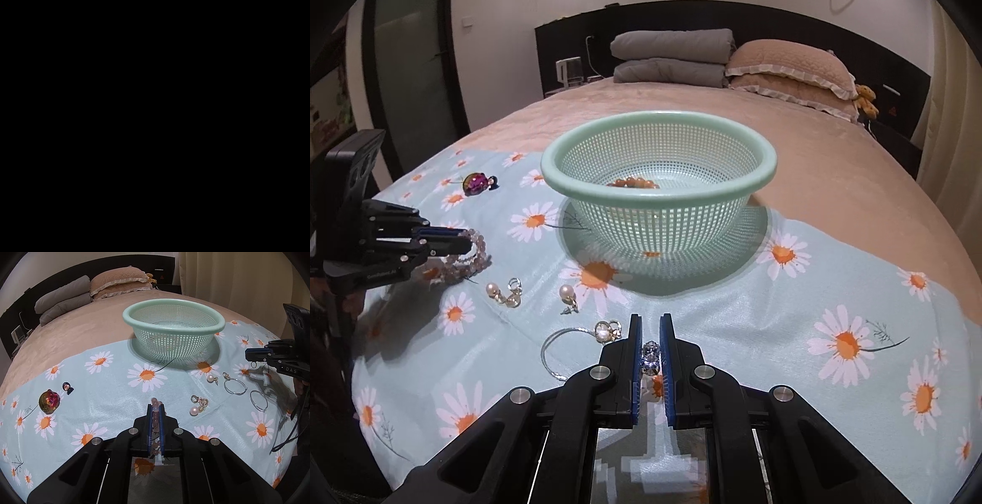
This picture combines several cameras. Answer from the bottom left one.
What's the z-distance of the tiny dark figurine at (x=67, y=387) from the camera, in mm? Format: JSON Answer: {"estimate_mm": 162}
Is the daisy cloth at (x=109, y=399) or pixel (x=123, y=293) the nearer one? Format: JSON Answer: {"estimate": "daisy cloth at (x=109, y=399)"}
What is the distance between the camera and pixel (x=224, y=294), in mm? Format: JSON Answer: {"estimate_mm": 894}
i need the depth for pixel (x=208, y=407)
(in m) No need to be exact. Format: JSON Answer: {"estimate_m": 0.15}
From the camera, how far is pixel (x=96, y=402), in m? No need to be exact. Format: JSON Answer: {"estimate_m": 0.16}
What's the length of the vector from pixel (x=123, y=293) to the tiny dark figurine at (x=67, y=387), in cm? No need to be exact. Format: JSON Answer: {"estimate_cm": 122}
